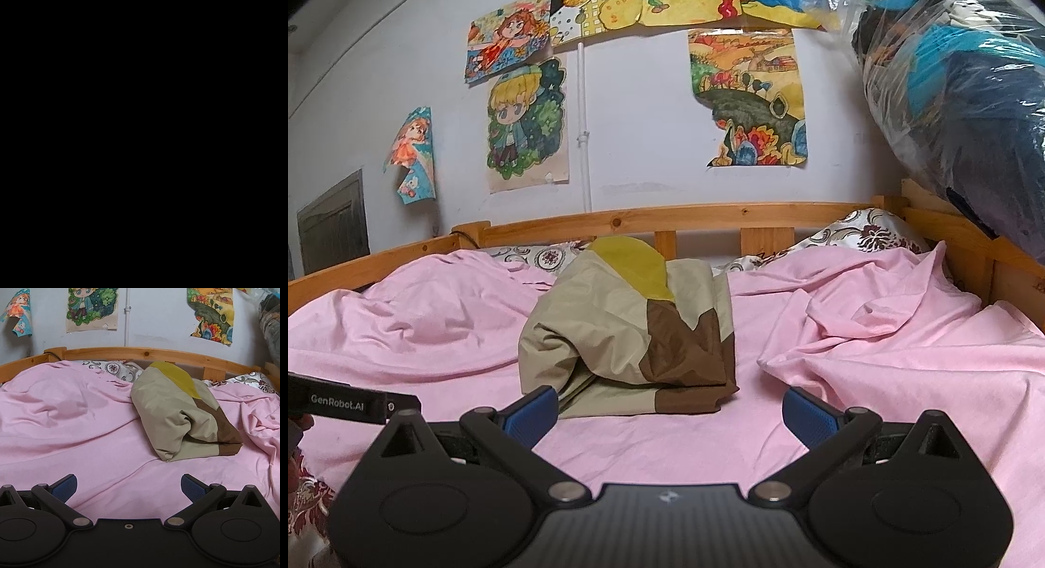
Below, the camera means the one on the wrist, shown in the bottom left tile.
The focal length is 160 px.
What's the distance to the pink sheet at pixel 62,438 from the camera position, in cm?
28

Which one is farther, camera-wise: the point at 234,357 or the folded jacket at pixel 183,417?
point at 234,357

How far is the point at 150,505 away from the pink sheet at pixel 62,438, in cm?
20

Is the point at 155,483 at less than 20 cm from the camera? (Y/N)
N

